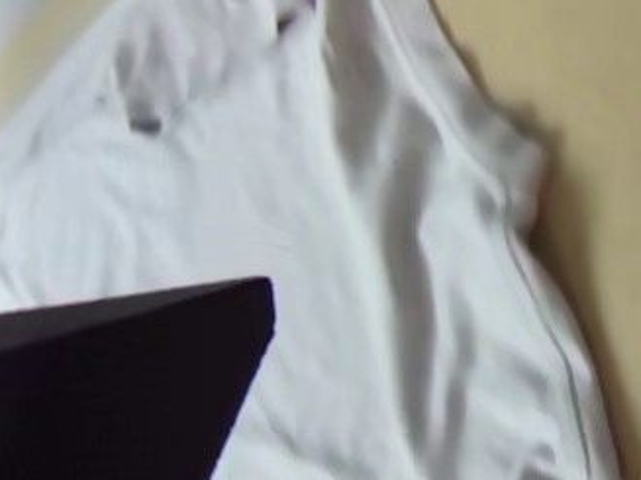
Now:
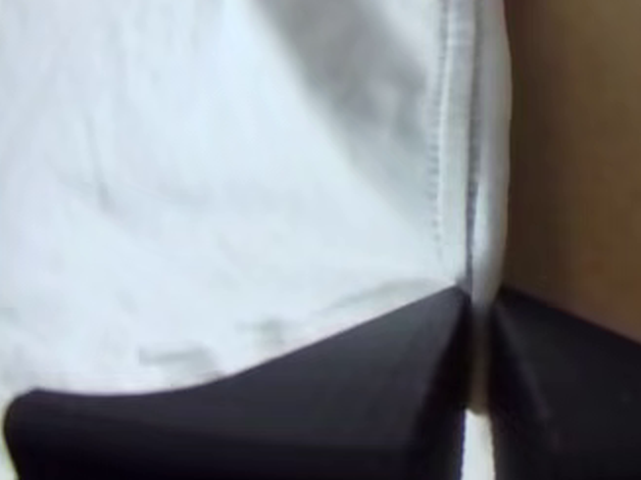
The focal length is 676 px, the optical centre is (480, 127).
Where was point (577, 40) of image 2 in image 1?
[585, 306]
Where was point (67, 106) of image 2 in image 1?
hidden
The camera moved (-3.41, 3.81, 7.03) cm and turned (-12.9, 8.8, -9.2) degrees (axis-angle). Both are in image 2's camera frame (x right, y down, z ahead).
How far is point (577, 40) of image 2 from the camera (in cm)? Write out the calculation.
Same point in image 1: (585, 306)
Lens distortion: too large to triangulate
Depth ≈ 19.0 cm
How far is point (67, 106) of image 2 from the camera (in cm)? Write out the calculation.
Same point in image 1: hidden, so can't triangulate
Depth ≈ 25.8 cm
